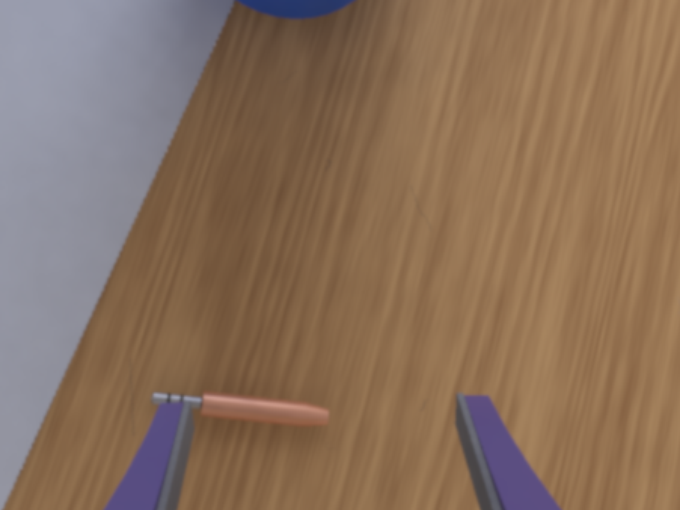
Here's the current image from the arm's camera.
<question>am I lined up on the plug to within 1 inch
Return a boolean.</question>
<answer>false</answer>
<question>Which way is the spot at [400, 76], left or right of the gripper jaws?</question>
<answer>right</answer>
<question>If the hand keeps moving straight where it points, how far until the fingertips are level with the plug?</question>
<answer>about 2.1 inches</answer>
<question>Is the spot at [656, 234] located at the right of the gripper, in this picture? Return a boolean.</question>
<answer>true</answer>
